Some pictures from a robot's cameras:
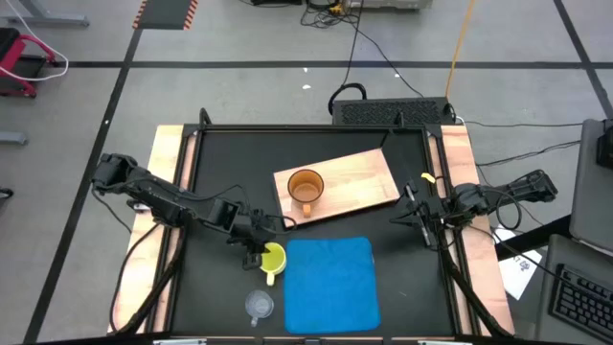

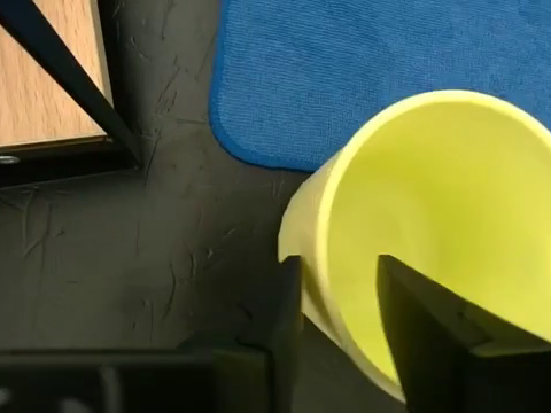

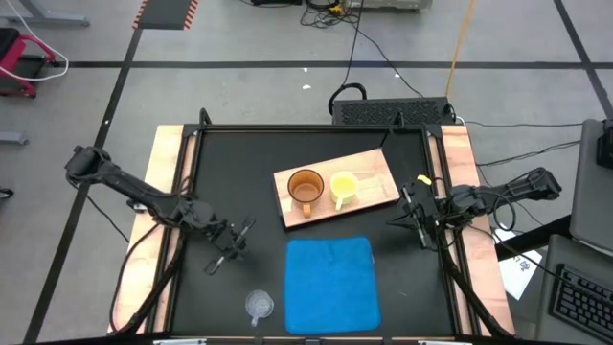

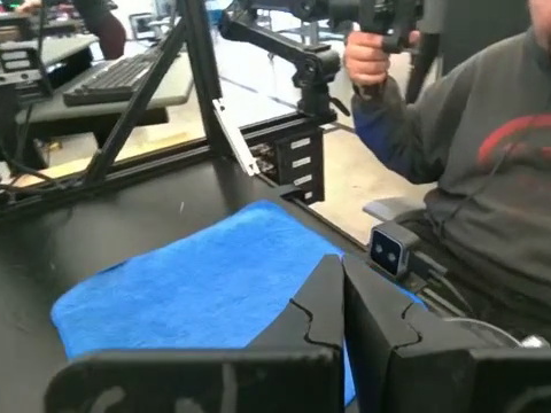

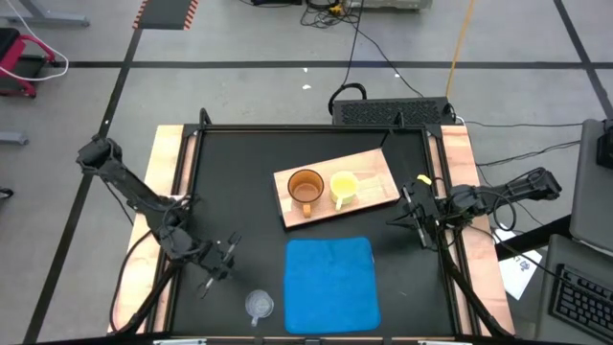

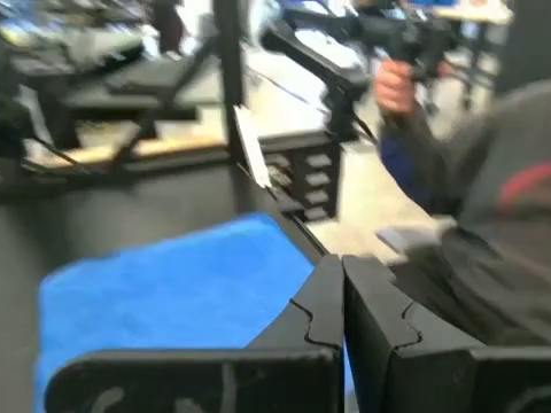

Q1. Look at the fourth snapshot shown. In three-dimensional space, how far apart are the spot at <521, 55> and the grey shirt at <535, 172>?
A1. Roughly 0.217 metres

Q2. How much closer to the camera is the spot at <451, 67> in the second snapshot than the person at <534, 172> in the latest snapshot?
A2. 0.407 metres

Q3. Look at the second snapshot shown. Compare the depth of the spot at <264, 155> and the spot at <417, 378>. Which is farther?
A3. The spot at <264, 155>

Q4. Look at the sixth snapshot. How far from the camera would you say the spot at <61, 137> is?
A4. Roughly 0.886 metres

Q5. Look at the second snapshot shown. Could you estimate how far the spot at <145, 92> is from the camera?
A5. Roughly 0.173 metres

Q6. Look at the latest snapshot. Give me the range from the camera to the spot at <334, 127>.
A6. Roughly 0.775 metres

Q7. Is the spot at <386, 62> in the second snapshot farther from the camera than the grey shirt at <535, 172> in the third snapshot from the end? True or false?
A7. False

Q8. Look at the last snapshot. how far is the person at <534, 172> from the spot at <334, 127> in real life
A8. Roughly 0.380 metres

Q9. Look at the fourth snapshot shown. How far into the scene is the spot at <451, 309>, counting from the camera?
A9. Roughly 0.333 metres

